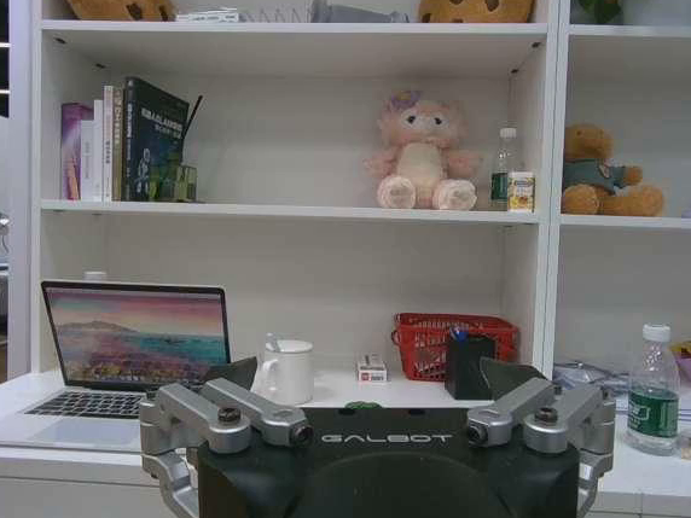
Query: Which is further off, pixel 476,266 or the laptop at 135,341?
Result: Farther: pixel 476,266
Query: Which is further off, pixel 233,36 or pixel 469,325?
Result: Farther: pixel 469,325
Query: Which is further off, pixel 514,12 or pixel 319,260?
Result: Farther: pixel 319,260
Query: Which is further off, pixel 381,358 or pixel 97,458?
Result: Farther: pixel 381,358
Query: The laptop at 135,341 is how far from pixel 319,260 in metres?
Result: roughly 0.474m
